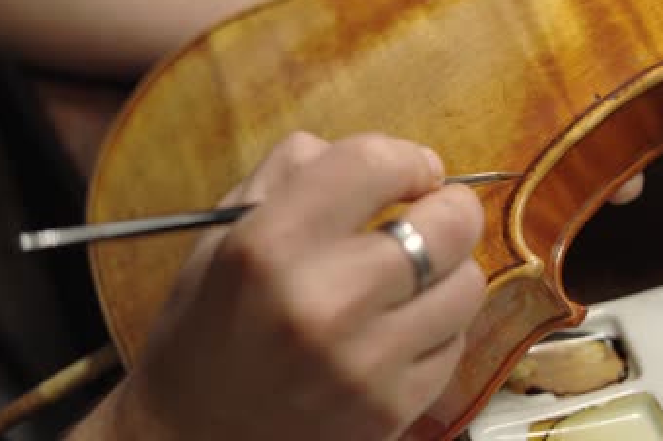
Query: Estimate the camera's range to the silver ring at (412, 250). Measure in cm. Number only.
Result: 36.8
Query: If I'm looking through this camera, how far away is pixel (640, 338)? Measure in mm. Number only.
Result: 537
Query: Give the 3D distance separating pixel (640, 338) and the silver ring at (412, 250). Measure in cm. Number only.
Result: 19.2
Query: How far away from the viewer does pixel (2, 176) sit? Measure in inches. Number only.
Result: 25.5
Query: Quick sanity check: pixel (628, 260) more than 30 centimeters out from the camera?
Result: yes
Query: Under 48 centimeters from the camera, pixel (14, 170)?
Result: no
